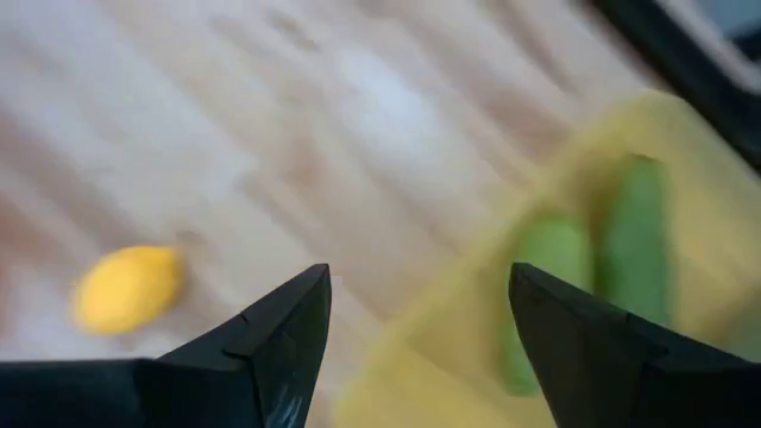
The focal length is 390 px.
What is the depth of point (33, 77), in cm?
26.7
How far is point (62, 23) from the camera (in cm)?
26.3
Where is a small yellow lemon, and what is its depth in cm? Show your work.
Position in the image: (125, 291)
Endpoints: (127, 247), (127, 331)
Size in the image = 331 − 247 = 84 px
True size ≈ 5.3 cm
Depth = focal length × true size ÷ size in the image = 390 × 5.3 ÷ 84 = 24.6 cm
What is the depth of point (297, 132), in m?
0.267
